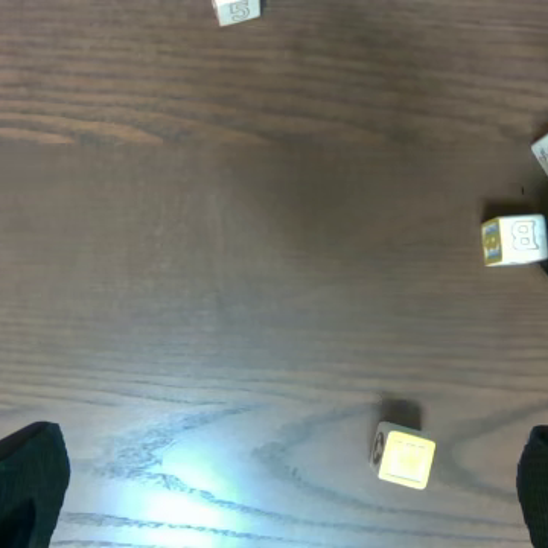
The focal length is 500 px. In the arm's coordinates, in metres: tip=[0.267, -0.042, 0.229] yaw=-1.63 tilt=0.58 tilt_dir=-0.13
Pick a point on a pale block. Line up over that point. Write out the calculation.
Pale block: at (404, 449)
Going straight down, the gripper lands at: (267, 367)
Gap right in the picture ≈ 0.083 m
Gap up in the picture ≈ -0.047 m
Picture right, in the arm's axes = (cos(yaw), sin(yaw)) = (cos(-1.63), sin(-1.63)) = (-0.059, -0.998)
Picture up, in the arm's axes = (-sin(yaw), cos(yaw)) = (0.998, -0.059)
Move = gap right × picture right + gap up × picture up = 0.083 × (-0.059, -0.998) + (-0.047) × (0.998, -0.059) = (-0.052, -0.080) m
New position = tip + move = (0.267, -0.042) + (-0.052, -0.080) = (0.215, -0.122) m
Distance to move = √((-0.052)² + (-0.080)²) = 0.095 m
Lined up to begin with (within 0.02 m)? 0.095 ≥ 0.02, so no
